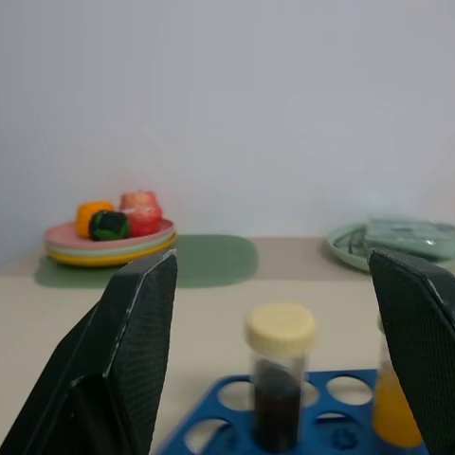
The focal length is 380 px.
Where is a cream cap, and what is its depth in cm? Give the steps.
Location: (280, 329)
Opposite edges: (245, 330), (317, 330)
Apparent span = 317 - 245 = 72 px
True span ≈ 3.5 cm
Distance from the camera = focal length * true span / apparent span = 380 * 3.5 / 72 = 18.5 cm
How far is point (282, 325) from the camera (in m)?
0.185
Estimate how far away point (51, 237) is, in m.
0.581
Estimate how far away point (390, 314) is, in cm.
9.1
